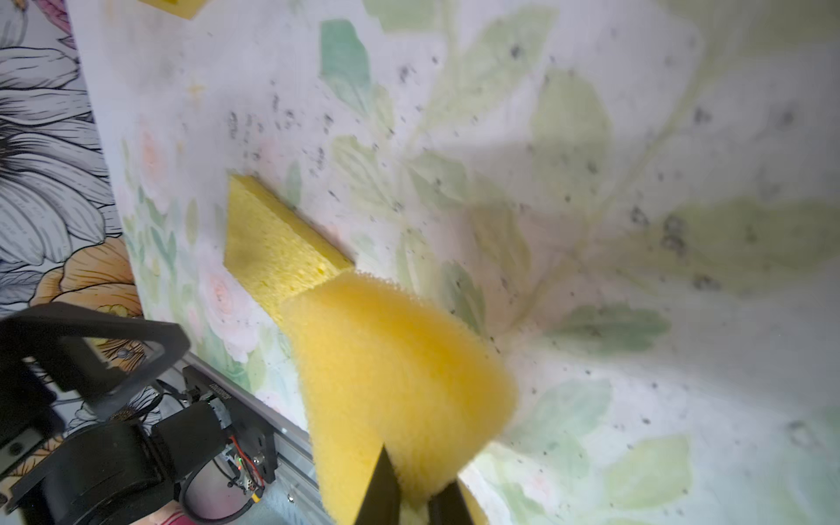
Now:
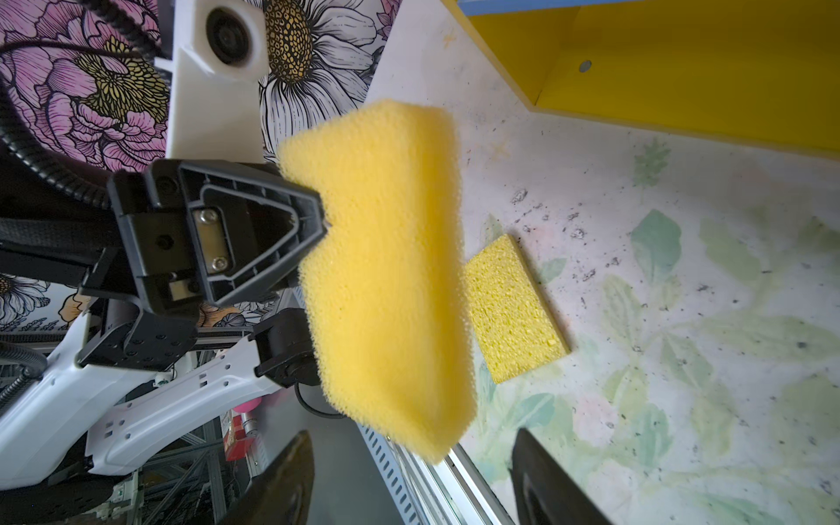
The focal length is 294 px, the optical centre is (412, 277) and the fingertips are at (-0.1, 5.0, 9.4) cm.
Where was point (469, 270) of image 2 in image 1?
[232, 248]
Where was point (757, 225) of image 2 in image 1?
out of view
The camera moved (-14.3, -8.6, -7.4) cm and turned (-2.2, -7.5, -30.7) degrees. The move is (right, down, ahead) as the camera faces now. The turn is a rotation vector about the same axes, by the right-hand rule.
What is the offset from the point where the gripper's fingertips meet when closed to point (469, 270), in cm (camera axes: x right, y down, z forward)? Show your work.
In image 1: (232, 248)
Lens distortion: small
Without the rotation = (232, 248) rotated by (2.2, 7.5, 30.7) degrees = (318, 165)
Shift in x = 318 - 469 = -151 px
Pixels from centre = 318 - 412 = -94 px
Depth = (focal length * move right - pixels from centre * move ahead) / shift = (294 * (-14.3) - (-94) * (-7.4)) / (-151) = (-4204.2 - 695.6) / (-151) = -4899.8 / (-151) = 32.4 cm
Right of the camera = (x - centre x) * depth / focal length = (469 - 412) * 32.4 / 294 = 6.3 cm
Down from the camera = (y - centre y) * depth / focal length = (270 - 277) * 32.4 / 294 = -0.8 cm
From the fingertips = (right, down, depth) - fingertips = (6.3, -0.8, 32.4) - (-0.1, 5.0, 9.4) = (6.4, -5.8, 23.0) cm
Between the fingers? no
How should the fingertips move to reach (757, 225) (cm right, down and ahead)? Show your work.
In image 1: out of view, so can't triangulate
Depth by eye ~ 19.1 cm
Right of the camera = (x - centre x) * depth / focal length = (757 - 412) * 19.1 / 294 = 22.4 cm
Down from the camera = (y - centre y) * depth / focal length = (225 - 277) * 19.1 / 294 = -3.4 cm
From the fingertips = (right, down, depth) - fingertips = (22.4, -3.4, 19.1) - (-0.1, 5.0, 9.4) = (22.5, -8.4, 9.7) cm
Between the fingers? no
